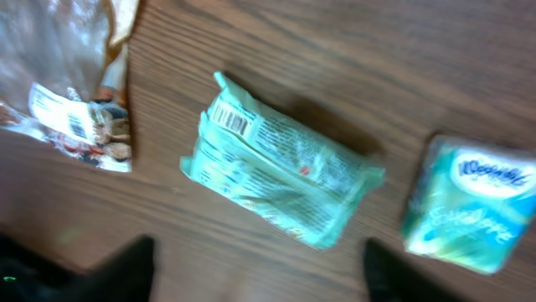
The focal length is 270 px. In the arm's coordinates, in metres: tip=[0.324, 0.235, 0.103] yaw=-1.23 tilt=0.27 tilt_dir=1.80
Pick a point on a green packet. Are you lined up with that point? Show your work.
Green packet: pixel (276, 167)
Spot straight below the gripper: (302, 154)
Gap right in the picture ≈ -0.017 m
Gap up in the picture ≈ -0.011 m
Picture right, in the arm's axes = (cos(yaw), sin(yaw)) = (cos(-1.23), sin(-1.23)) = (0.334, -0.942)
Picture up, in the arm's axes = (-sin(yaw), cos(yaw)) = (0.942, 0.334)
Move = gap right × picture right + gap up × picture up = -0.017 × (0.334, -0.942) + (-0.011) × (0.942, 0.334) = (-0.016, 0.012) m
Goal = tip + move = (0.324, 0.235) + (-0.016, 0.012) = (0.308, 0.247) m
Length of the move = √((-0.016)² + 0.012²) = 0.02000 m
Lined up (within 0.02 m)? 0.02000 ≥ 0.02, so no
